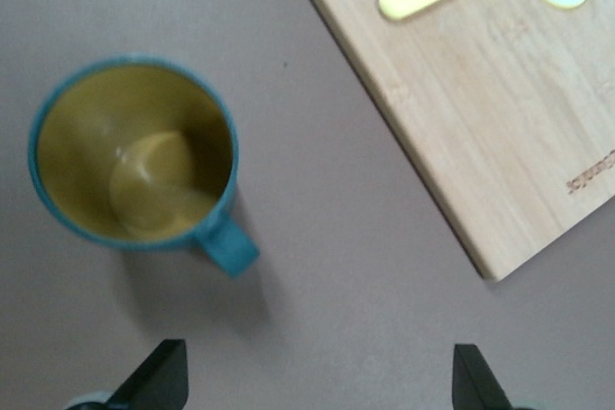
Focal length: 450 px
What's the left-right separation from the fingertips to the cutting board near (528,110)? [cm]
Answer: Right 13.9 centimetres
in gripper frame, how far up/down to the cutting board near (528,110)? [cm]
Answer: Up 11.1 centimetres
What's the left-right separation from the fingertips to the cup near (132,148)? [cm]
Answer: Left 12.2 centimetres
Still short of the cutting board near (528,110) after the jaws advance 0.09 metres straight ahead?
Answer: Yes
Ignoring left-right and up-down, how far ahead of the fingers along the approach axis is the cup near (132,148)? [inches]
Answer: Roughly 4.6 inches
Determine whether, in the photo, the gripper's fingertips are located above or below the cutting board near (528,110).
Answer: Below
